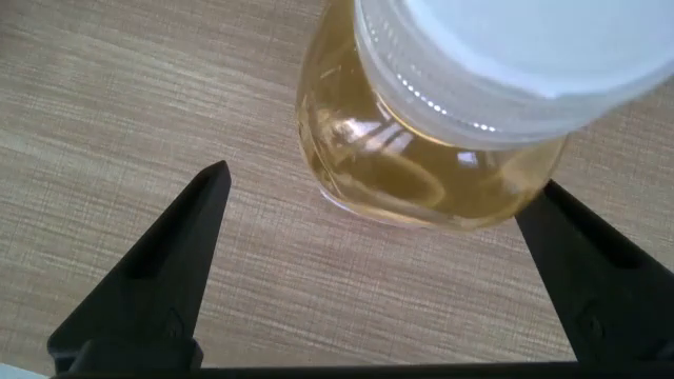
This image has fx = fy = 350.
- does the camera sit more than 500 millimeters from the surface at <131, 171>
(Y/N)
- N
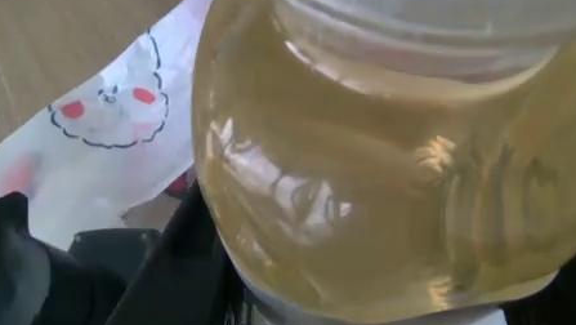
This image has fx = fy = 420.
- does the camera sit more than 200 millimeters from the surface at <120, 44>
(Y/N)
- Y
